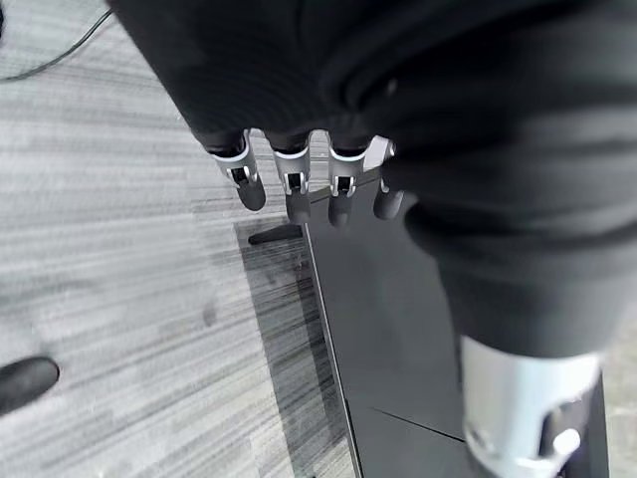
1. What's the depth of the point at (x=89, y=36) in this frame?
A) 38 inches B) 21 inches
B
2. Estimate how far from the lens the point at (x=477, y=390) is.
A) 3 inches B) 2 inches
A
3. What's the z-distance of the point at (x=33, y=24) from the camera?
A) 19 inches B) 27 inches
A
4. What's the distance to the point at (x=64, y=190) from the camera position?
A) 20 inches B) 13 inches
A
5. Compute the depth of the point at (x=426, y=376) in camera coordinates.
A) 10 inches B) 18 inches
B
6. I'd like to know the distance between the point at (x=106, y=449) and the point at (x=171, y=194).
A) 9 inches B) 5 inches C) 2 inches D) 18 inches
D
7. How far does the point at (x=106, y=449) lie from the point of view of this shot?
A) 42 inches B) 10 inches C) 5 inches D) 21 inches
D
